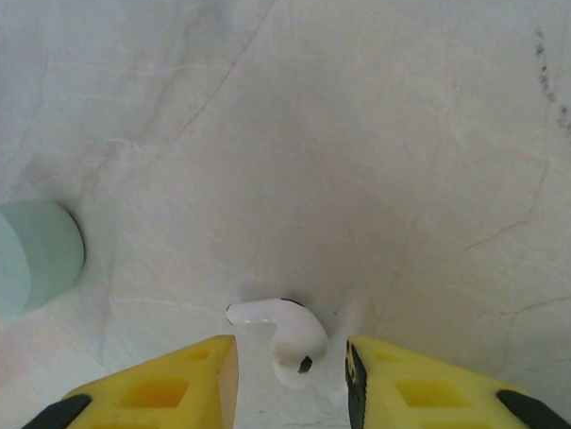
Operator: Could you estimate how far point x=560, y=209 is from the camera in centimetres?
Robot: 6.8 cm or so.
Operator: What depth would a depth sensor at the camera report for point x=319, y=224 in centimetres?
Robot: 9.5 cm.
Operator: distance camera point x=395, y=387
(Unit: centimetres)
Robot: 6.5 cm.
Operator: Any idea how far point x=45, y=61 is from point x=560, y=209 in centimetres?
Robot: That's roughly 16.7 cm.
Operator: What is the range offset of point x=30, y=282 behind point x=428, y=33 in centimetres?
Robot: Approximately 6.2 cm.
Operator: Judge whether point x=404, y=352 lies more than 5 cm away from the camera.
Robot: yep
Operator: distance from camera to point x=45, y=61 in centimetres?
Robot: Roughly 13.8 cm.
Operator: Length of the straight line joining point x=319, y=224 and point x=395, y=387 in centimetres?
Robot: It comes to 4.2 cm.
